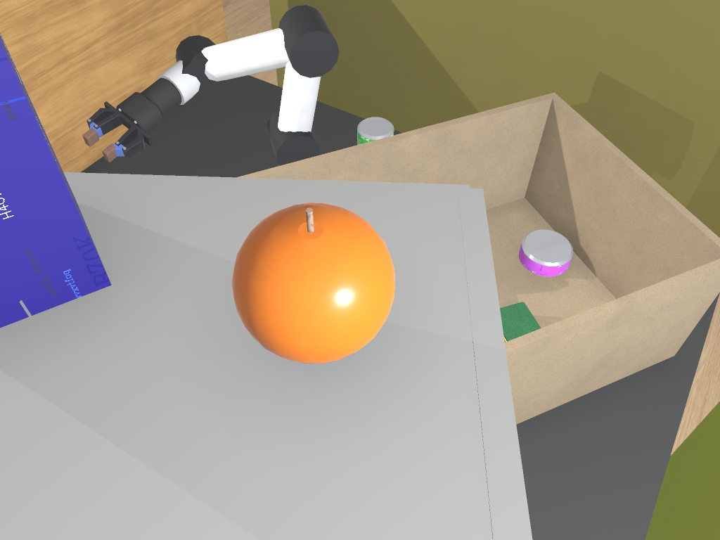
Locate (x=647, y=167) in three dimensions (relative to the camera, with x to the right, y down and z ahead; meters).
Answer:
(0.590, -0.209, 1.270)

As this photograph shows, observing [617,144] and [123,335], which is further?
[617,144]

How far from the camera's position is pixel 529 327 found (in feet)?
3.054

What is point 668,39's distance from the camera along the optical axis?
3.581 feet

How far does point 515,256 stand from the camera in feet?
3.512

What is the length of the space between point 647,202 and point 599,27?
43.7 cm

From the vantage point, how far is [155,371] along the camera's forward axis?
0.258 metres

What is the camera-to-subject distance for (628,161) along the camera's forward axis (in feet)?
2.956

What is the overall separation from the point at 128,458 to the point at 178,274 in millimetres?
91

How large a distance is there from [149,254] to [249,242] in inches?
3.47

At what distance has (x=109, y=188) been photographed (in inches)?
13.06

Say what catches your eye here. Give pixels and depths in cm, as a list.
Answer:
- can (545, 252): 102.9 cm

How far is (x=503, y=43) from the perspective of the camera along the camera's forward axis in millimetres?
1264

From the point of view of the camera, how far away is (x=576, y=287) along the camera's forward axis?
3.364ft

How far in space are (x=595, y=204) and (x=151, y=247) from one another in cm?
83.8

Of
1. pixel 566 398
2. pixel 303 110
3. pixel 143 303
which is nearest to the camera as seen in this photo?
pixel 143 303

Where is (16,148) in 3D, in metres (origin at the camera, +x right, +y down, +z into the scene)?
(-0.123, -0.043, 0.222)

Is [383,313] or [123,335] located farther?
[123,335]
